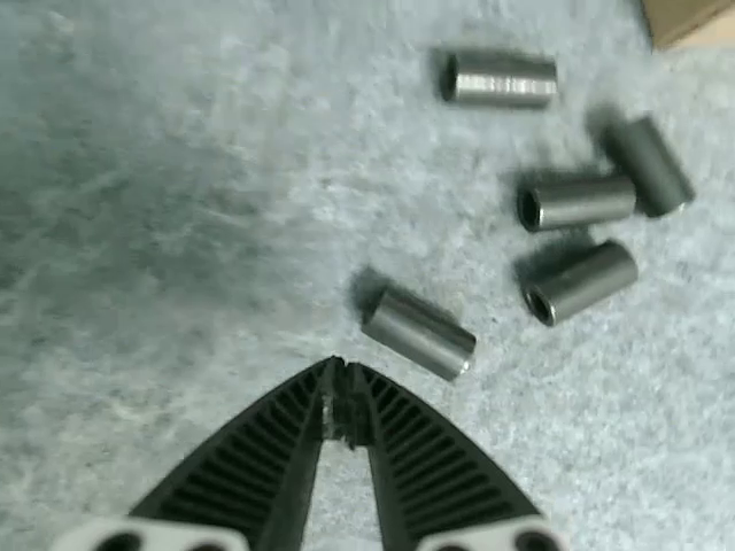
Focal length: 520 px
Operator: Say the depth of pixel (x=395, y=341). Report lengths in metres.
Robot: 0.163 m.
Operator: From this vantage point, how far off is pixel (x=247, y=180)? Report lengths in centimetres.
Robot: 16.6 cm.
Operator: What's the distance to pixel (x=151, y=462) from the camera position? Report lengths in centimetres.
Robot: 15.9 cm.
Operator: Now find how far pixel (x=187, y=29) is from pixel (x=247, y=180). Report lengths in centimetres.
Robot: 5.2 cm.
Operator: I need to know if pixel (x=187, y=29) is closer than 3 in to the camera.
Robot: No.
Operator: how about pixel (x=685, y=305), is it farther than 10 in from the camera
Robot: No.
